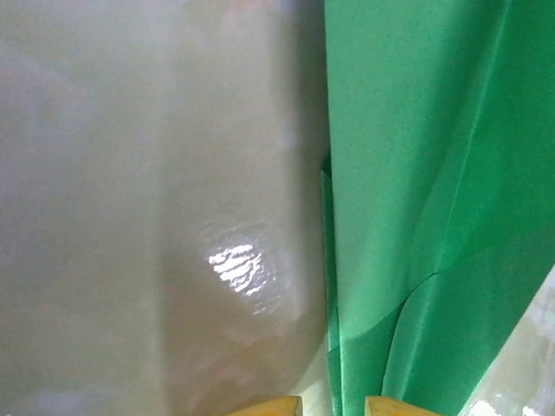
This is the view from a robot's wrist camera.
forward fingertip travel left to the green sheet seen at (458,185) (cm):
4.6
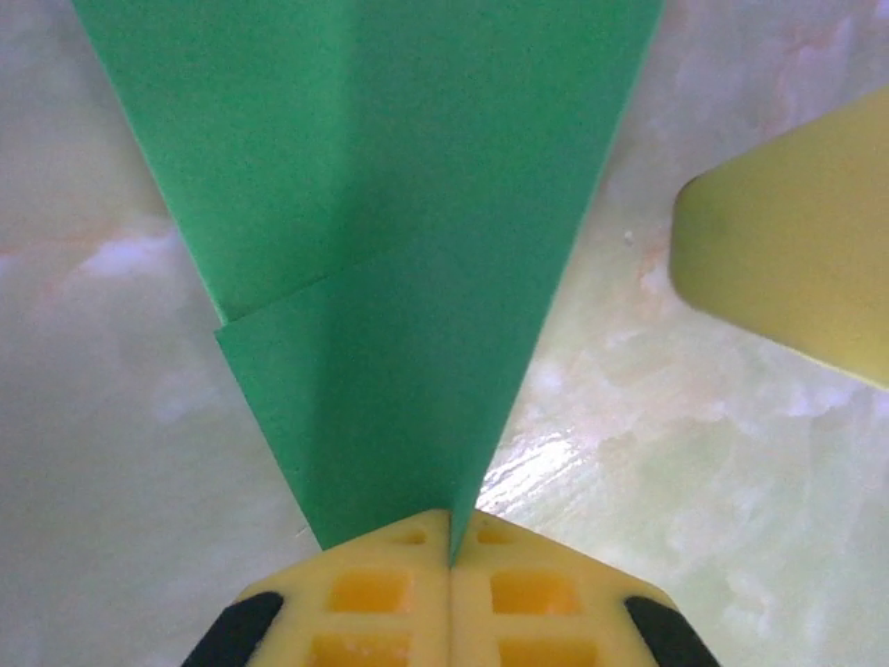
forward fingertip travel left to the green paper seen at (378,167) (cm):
2.2
